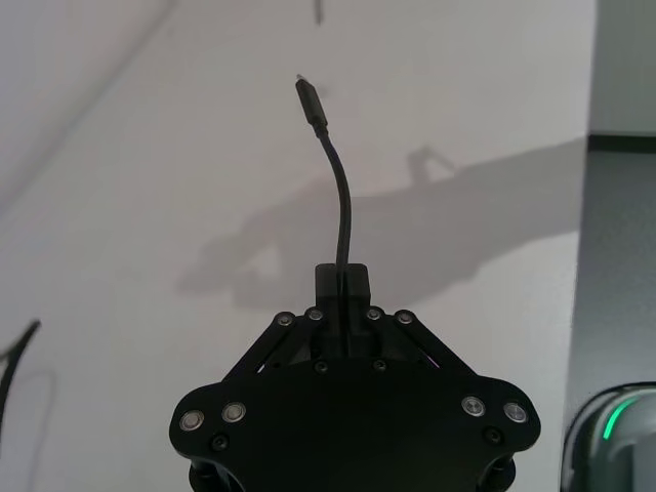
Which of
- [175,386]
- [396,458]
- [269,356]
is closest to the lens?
[396,458]

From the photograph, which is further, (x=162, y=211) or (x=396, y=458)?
(x=162, y=211)

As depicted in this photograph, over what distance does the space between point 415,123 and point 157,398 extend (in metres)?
0.27

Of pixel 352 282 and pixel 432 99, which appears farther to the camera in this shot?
pixel 432 99

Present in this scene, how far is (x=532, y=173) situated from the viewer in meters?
0.26

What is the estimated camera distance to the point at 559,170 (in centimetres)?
25.7

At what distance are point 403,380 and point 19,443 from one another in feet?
0.94

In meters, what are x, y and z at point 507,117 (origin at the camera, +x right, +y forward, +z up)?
(0.131, 0.291, 0.095)

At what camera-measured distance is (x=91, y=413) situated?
0.26 metres

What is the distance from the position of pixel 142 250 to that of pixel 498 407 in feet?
0.94

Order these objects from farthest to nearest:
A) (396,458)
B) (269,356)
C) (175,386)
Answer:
1. (175,386)
2. (269,356)
3. (396,458)

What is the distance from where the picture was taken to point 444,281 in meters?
0.24

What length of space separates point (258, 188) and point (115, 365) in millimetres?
166

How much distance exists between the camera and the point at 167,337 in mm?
272

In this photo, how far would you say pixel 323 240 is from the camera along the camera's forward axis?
286 mm

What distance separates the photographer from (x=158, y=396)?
0.841 ft

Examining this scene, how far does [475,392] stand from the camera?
0.357ft

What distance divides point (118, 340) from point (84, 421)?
0.05 meters

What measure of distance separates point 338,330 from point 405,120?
218 mm

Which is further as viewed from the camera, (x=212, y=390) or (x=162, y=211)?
(x=162, y=211)

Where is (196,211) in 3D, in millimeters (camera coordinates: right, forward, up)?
(-107, 329, 30)

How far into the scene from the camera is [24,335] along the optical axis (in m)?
0.30

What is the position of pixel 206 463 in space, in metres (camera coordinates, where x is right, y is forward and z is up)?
(-0.029, 0.097, -0.052)
